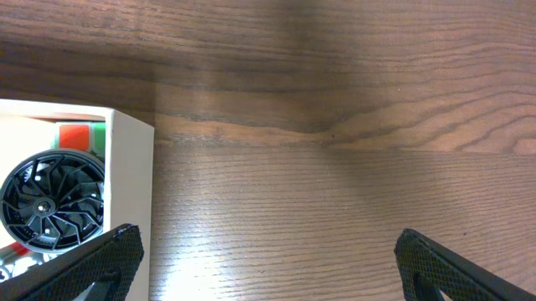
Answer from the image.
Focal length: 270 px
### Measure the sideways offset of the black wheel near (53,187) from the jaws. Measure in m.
Left 0.104 meters

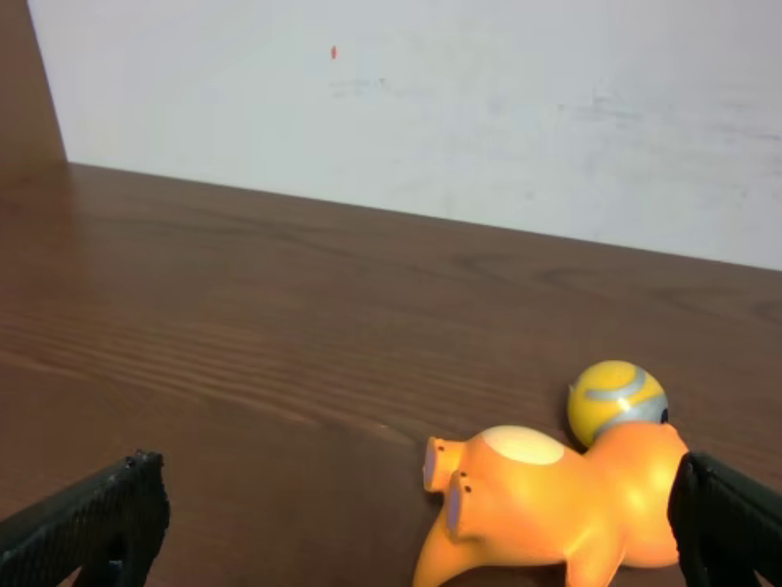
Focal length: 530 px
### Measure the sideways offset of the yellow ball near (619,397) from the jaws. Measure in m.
Right 0.119 meters

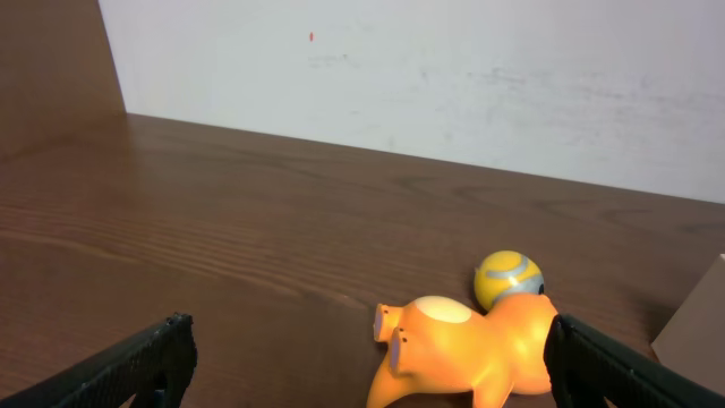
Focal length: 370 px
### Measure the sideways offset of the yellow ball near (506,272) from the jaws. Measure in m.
Right 0.117 meters

